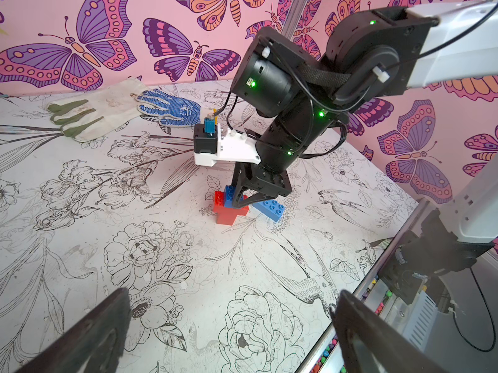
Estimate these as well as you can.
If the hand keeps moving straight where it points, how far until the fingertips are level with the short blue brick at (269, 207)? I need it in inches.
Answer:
Approximately 12 inches
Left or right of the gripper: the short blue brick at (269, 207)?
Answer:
Right
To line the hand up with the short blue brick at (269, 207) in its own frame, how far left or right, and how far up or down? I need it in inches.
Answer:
3 inches to the right; 6 inches down
